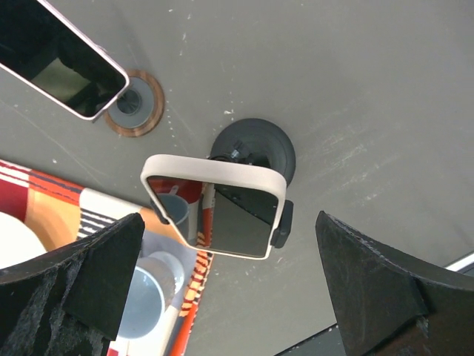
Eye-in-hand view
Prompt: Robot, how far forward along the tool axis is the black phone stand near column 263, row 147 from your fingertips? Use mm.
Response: 188

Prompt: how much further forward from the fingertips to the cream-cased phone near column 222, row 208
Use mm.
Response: 25

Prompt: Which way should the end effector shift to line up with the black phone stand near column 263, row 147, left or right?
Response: right

